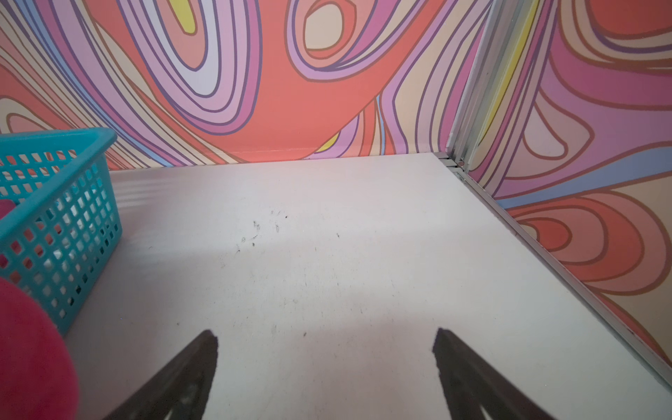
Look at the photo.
For this image, determine the depth of the spot at pixel (428, 74). I need it in cm. Write numbers in words.
Answer:
thirty-eight centimetres
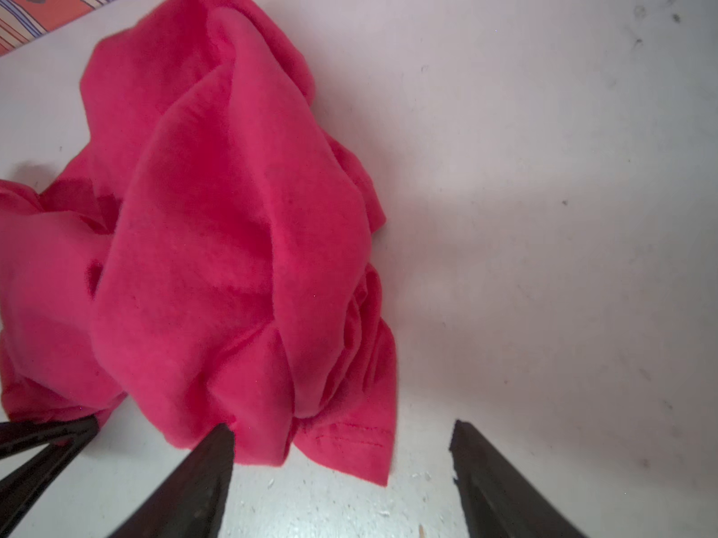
For this image, determine the depth of the spot at pixel (594, 422). I need it in cm. Write numbers in words.
Answer:
thirteen centimetres
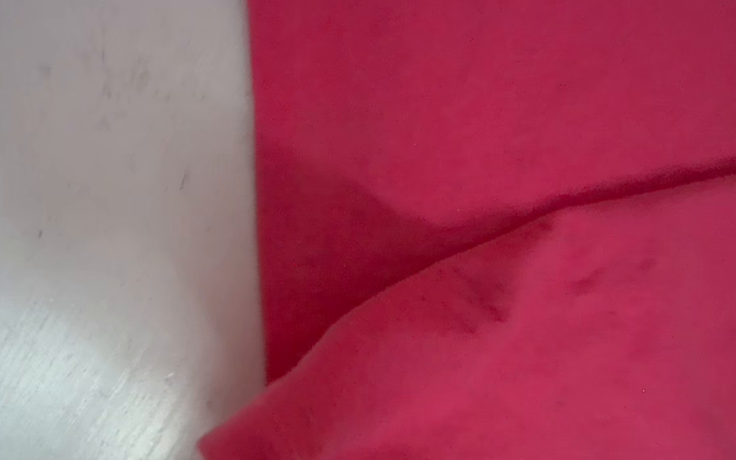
For this image, determine the depth of the spot at pixel (575, 201). I need it in cm. Write numbers in words.
Answer:
sixteen centimetres
